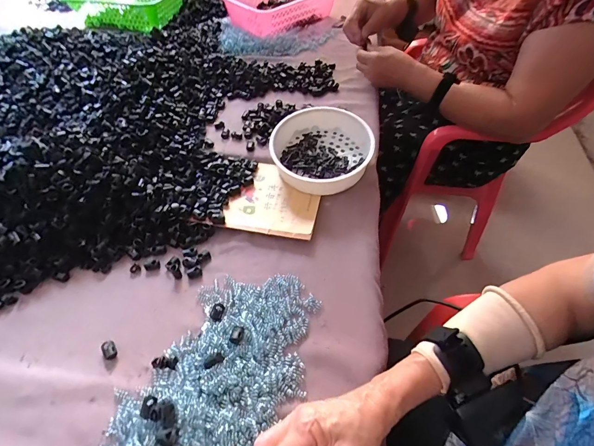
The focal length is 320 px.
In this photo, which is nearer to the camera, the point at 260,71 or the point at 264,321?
the point at 264,321

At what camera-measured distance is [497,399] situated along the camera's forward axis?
0.997ft

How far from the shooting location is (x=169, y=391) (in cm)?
34.0

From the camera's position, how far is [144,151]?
517 millimetres

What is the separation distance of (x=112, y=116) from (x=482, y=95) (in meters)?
0.656

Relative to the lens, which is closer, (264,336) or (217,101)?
(264,336)

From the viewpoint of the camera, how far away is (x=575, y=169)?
1.319 metres

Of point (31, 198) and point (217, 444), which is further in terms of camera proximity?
point (31, 198)

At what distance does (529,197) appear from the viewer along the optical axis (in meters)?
1.437

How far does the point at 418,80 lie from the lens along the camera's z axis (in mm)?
651

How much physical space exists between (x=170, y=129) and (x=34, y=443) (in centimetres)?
45.8

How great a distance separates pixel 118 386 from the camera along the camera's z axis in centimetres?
35.5

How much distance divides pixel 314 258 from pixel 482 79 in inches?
21.09

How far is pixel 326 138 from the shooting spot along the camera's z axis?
0.572m

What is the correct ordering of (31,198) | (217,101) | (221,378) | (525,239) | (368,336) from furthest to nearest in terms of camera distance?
(525,239) > (217,101) > (31,198) > (368,336) > (221,378)

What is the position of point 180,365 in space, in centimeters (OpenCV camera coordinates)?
(-13.1, 15.9, 36.1)

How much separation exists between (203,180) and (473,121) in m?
0.526

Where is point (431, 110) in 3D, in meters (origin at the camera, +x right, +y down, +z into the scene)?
(0.322, -0.269, 0.769)

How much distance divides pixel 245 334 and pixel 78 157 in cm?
34.8

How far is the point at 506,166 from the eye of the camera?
30.01 inches

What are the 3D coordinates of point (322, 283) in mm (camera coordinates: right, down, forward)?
(33, 79, 423)

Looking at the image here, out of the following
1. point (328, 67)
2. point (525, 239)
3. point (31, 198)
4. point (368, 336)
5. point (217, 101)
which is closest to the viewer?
point (368, 336)

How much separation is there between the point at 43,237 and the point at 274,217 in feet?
1.030
